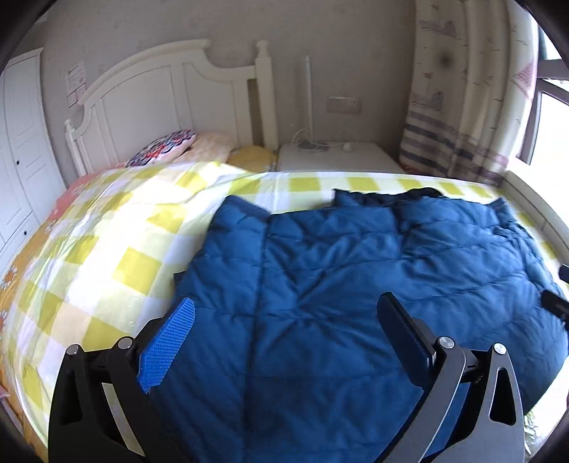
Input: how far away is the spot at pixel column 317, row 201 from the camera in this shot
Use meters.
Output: 0.361 m
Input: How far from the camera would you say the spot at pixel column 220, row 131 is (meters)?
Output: 0.994 m
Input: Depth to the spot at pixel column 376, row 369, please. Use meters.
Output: 0.118 m
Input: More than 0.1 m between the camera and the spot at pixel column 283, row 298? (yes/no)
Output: yes
